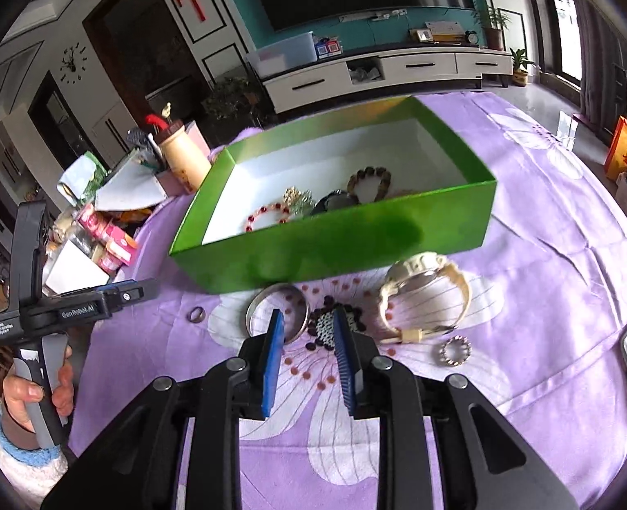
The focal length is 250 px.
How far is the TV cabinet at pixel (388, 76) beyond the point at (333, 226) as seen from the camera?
~1.23 metres
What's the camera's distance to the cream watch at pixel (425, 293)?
~0.19 metres
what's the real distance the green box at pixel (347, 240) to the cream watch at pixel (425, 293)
~0.08 metres
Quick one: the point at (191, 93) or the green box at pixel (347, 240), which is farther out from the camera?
the point at (191, 93)
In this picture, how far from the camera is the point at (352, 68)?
~1.44 metres
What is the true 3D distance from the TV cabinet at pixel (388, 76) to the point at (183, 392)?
~1.96 metres
